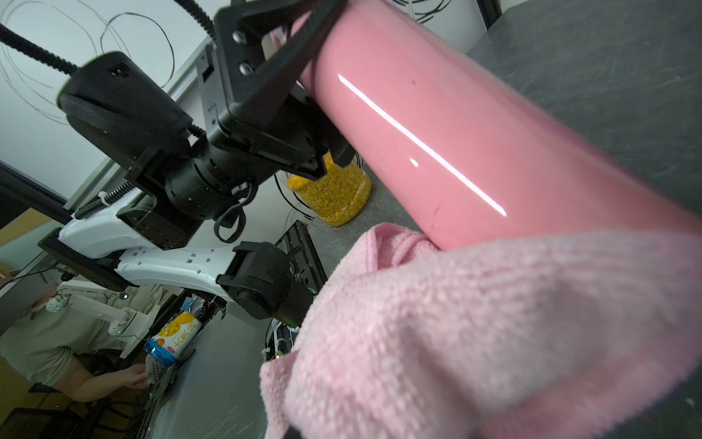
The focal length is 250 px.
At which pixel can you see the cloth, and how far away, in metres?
(474, 334), 0.048 metres

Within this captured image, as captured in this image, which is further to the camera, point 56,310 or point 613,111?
point 56,310

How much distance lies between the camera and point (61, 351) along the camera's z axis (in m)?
0.92

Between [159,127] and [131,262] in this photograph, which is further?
[131,262]

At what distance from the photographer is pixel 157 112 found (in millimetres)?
179

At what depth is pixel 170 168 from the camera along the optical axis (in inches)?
8.22

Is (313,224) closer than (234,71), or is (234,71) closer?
(234,71)

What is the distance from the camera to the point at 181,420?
48.8 cm

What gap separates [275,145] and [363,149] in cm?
6.5

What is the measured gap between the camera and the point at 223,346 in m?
0.55

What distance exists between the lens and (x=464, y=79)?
93 millimetres

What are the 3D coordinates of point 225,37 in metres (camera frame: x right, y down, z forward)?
(-0.062, -0.089, 0.129)

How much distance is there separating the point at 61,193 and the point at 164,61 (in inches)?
13.49

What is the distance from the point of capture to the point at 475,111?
0.285 ft

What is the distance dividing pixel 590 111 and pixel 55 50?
33.17 inches

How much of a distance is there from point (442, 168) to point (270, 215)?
0.63 metres

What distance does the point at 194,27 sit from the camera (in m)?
0.49

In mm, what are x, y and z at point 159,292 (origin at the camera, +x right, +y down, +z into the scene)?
(-836, 311, 1115)
